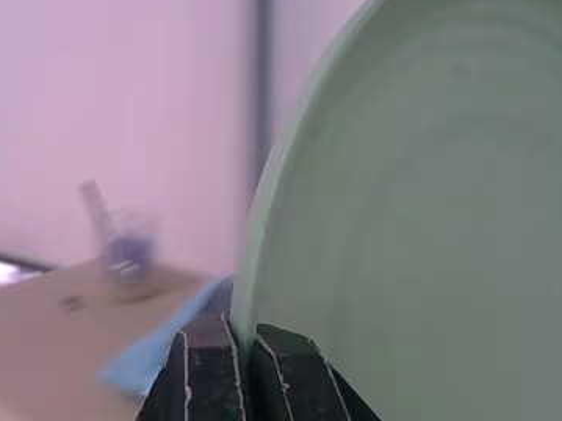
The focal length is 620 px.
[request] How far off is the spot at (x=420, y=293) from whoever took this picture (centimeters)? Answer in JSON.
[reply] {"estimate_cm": 14}
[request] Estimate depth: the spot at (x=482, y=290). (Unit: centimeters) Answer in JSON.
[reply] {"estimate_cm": 15}
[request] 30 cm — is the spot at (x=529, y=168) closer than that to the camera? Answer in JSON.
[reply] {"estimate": true}
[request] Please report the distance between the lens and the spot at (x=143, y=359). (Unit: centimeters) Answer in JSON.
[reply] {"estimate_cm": 61}
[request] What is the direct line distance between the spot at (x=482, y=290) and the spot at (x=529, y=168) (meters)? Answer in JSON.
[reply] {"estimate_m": 0.03}
